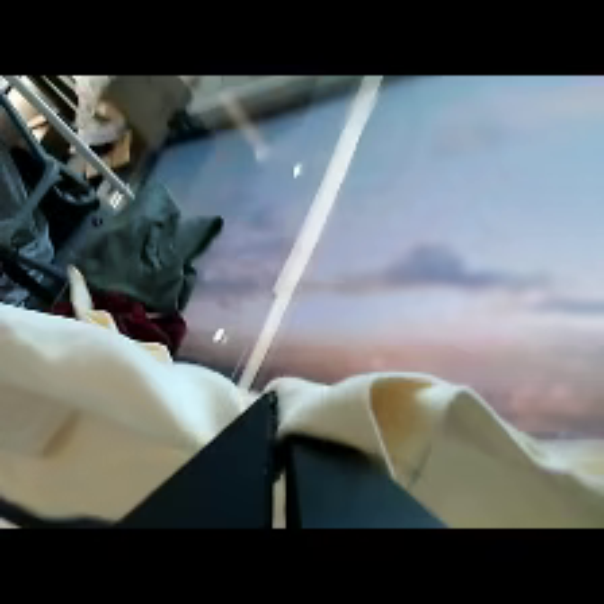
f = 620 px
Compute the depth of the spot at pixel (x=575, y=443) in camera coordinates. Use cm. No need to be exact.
56 centimeters from the camera.
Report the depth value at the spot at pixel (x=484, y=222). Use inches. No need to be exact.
30 inches, roughly.
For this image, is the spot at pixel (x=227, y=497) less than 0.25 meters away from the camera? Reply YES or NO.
YES
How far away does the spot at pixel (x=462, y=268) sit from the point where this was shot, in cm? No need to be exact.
74 centimeters.
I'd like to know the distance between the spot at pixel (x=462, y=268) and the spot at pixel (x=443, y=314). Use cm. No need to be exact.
approx 7 centimeters
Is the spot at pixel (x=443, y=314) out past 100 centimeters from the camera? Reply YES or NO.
NO
